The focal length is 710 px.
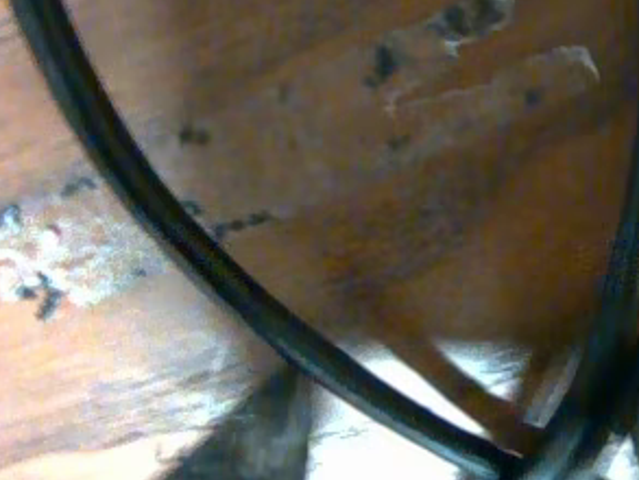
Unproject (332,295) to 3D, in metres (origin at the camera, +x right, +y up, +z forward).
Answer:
(0.002, -0.007, 0.095)

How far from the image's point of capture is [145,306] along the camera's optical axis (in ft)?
0.332

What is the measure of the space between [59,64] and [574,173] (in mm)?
62

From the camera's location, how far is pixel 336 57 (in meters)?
0.084

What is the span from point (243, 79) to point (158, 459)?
5.7 centimetres

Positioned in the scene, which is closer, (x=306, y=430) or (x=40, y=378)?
(x=306, y=430)

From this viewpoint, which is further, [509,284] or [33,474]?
[33,474]

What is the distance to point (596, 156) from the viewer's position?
8.1cm

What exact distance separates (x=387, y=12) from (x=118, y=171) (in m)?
0.037

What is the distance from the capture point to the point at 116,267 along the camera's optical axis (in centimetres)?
10.0

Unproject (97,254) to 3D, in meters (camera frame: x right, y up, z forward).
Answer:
(-0.028, -0.002, 0.100)

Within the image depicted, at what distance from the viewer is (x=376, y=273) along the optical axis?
0.304ft

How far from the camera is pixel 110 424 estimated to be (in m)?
0.109

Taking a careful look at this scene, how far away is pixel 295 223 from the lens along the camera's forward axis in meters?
0.092

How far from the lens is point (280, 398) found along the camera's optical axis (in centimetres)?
10.2

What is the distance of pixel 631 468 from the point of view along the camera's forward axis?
7.8 cm

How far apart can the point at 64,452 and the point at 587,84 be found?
3.52 inches

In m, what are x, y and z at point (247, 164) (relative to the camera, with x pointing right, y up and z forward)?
(-0.008, 0.010, 0.091)

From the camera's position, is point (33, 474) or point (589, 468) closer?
point (589, 468)
